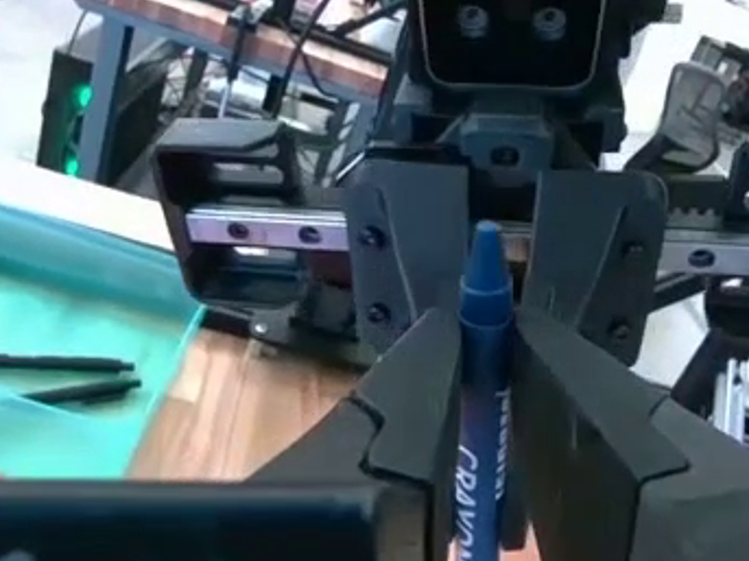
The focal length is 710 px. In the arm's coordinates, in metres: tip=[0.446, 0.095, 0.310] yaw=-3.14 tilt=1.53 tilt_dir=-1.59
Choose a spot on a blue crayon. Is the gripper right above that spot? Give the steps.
Blue crayon: pixel (485, 282)
Where the gripper would land: (496, 344)
Offset right in the picture ~ -0.005 m
Offset up in the picture ~ 0.002 m
Picture right, in the arm's axes = (cos(yaw), sin(yaw)) = (cos(-3.14), sin(-3.14)) = (-1.000, -0.002)
Picture up, in the arm's axes = (-sin(yaw), cos(yaw)) = (0.002, -1.000)
Move = offset right * picture right + offset up * picture up = -0.005 * (-1.000, -0.002) + 0.002 * (0.002, -1.000) = (0.005, -0.002) m
Target = tip + move = (0.446, 0.095) + (0.005, -0.002) = (0.451, 0.093) m
Distance to move = sqrt(0.005**2 + (-0.002)**2) = 0.005 m
Lined up (within 0.02 m)? 0.005 < 0.02, so yes
